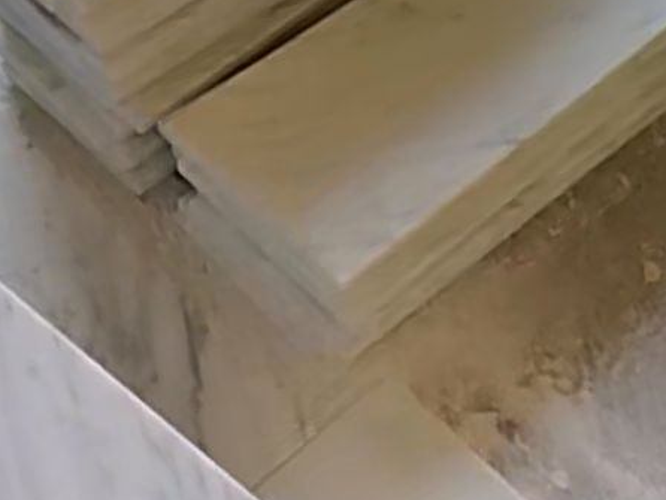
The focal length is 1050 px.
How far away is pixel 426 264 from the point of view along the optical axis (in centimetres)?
60.9

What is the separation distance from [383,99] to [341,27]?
0.188 ft

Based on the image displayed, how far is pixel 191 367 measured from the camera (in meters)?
0.63

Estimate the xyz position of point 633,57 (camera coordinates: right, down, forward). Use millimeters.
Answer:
(190, -122, 682)

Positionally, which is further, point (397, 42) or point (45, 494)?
point (397, 42)

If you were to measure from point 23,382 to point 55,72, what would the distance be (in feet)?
1.03

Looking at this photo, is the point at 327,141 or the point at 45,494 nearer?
the point at 45,494

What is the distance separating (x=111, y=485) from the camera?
0.39 metres

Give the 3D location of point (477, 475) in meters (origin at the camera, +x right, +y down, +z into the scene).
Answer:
(0.081, 0.127, 0.591)

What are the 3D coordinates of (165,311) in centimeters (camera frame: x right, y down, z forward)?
(-10.5, 3.8, 65.0)

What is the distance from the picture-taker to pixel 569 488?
610 mm

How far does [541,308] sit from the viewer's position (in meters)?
0.67

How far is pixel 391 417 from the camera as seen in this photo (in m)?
0.62

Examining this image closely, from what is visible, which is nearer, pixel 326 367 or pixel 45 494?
pixel 45 494

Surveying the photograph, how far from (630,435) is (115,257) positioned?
0.34 meters

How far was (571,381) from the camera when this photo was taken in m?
0.65

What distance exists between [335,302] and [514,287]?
0.15m

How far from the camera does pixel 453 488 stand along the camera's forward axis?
59.0cm

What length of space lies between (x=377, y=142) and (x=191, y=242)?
13.8 cm

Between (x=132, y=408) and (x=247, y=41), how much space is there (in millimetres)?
329

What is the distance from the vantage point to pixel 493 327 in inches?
26.04
